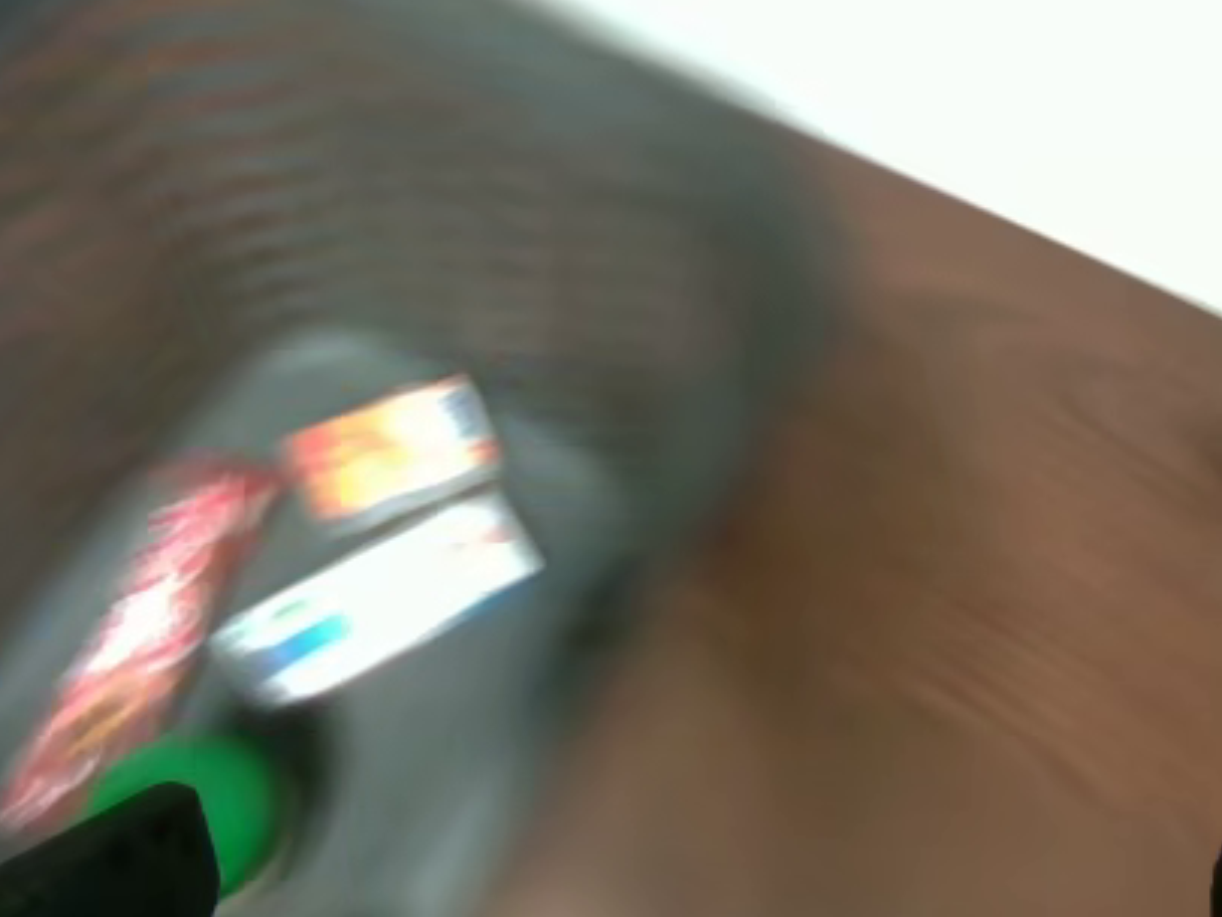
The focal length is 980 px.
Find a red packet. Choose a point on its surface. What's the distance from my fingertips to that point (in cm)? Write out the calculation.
Where the fingertips would meet: pixel (724, 854), depth ~ 9.5 cm
Red packet: pixel (128, 674), depth ~ 44.9 cm
Forward = object depth - fingertip depth = 44.9 - 9.5 = 35.4 cm
Right of the fingertips ~ -27.9 cm
Down from the fingertips ~ 4.3 cm
Distance = sqrt(forward**2 + right**2 + down**2) = sqrt(35.4**2 + (-27.9)**2 + 4.3**2) = 45.3 cm
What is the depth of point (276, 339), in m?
0.523
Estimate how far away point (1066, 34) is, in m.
0.550
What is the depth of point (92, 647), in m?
0.459
